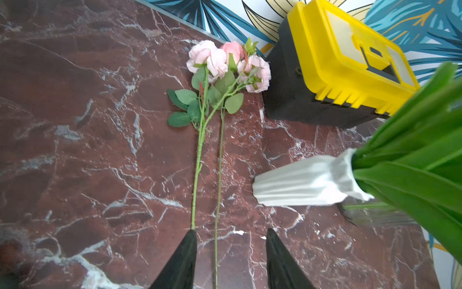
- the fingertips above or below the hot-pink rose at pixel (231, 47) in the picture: below
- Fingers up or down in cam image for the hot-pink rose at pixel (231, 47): up
